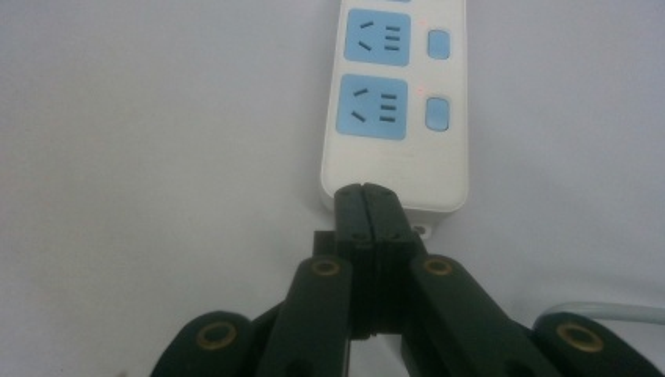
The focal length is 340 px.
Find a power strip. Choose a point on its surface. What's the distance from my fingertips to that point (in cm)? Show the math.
Where the fingertips would meet: at (358, 214), depth ≈ 11.2 cm
Power strip: at (396, 146), depth ≈ 16.4 cm
Ahead = object depth - fingertip depth = 16.4 - 11.2 = 5.2 cm
Right of the fingertips ≈ 2.2 cm
Down from the fingertips ≈ -2.9 cm
Total distance = √(ahead² + right² + down²) = √(5.2² + 2.2² + (-2.9)²) = 6.3 cm
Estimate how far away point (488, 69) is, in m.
0.21
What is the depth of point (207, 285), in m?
0.17
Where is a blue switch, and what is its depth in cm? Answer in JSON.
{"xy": [436, 113], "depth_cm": 17.0}
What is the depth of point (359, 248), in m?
0.08
